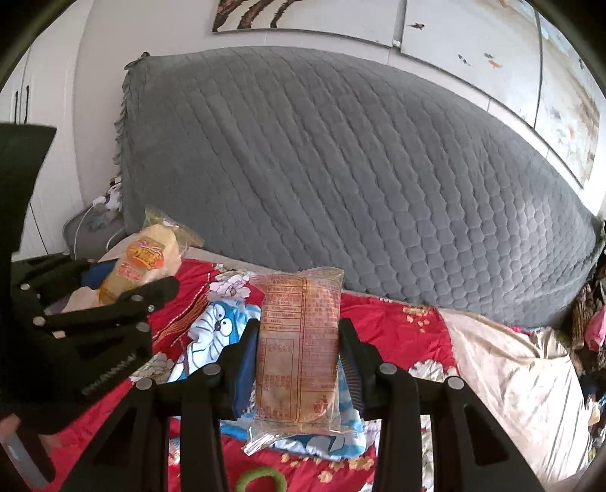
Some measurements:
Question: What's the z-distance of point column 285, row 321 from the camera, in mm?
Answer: 109 mm

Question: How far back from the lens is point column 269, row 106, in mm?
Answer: 453 mm

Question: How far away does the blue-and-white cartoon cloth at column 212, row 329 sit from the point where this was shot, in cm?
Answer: 41.2 cm

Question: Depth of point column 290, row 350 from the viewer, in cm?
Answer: 10.0 cm

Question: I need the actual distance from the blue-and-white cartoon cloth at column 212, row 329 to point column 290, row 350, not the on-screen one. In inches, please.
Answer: 14.3 in

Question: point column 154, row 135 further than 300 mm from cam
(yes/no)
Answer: yes

